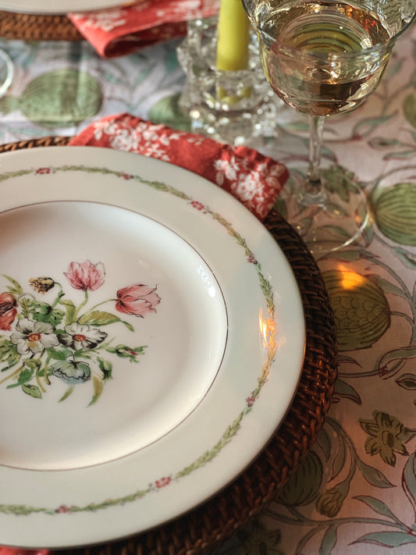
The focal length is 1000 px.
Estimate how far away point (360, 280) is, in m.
0.709
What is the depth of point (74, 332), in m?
0.637
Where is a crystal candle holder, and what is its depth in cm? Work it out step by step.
Pixel: (224, 89)
Endpoints: (188, 22), (255, 136)
Apparent size = √((255 - 188)² + (136 - 22)²) = 132 px
Actual size ≈ 10.4 cm
Distance from the camera = focal length × actual size / apparent size = 1000 × 10.4 / 132 = 78.8 cm
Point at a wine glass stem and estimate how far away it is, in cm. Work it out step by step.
Pixel: (314, 165)
Endpoints: (313, 204), (317, 115)
Apparent size = √((317 - 313)² + (204 - 115)²) = 89 px
Actual size ≈ 6.5 cm
Distance from the camera = focal length × actual size / apparent size = 1000 × 6.5 / 89 = 73.0 cm
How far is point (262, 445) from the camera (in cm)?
57.1
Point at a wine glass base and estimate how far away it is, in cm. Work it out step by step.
Pixel: (326, 216)
Endpoints: (278, 208), (368, 222)
Apparent size = √((368 - 278)² + (222 - 208)²) = 91 px
Actual size ≈ 6.8 cm
Distance from the camera = focal length × actual size / apparent size = 1000 × 6.8 / 91 = 74.7 cm
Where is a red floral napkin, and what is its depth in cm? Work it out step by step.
Pixel: (193, 157)
Endpoints: (90, 126), (281, 185)
Apparent size = √((281 - 90)² + (185 - 126)²) = 200 px
Actual size ≈ 14.5 cm
Distance from the camera = focal length × actual size / apparent size = 1000 × 14.5 / 200 = 72.5 cm
